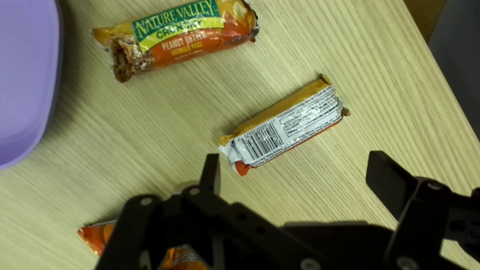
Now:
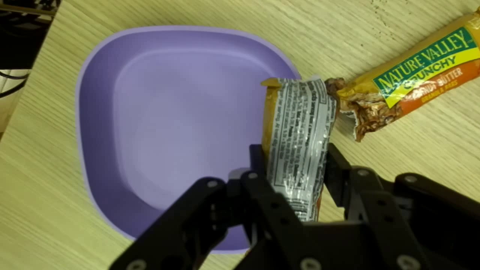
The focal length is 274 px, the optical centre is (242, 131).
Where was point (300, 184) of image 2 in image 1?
out of view
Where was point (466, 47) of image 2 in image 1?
[212, 15]
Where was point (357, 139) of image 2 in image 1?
[118, 79]
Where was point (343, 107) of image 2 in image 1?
[108, 43]
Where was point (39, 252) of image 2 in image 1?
out of view
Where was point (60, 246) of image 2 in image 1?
out of view
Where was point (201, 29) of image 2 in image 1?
out of view
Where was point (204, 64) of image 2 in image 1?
out of view
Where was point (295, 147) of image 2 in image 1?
out of view
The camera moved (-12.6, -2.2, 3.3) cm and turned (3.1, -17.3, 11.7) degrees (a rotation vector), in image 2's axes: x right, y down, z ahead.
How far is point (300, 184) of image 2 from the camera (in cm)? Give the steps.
In image 1: out of view, so can't triangulate
Estimated depth ≈ 15.5 cm
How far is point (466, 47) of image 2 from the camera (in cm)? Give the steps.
In image 1: (212, 15)
Lens distortion: small
Corrected for the turn = (212, 15) rotated by (-3.1, 17.3, -11.7) degrees = (273, 32)
Parallax in x = 273 − 466 = -193 px
Pixels from centre = 273 − 242 = 31 px
Depth = (focal length × move right − pixels from centre × move ahead) ÷ parallax = (274 × (-12.6) − 31 × 3.3) ÷ (-193) = (-3452.4 − 102.3) ÷ (-193) = -3554.7 ÷ (-193) = 18.4 cm
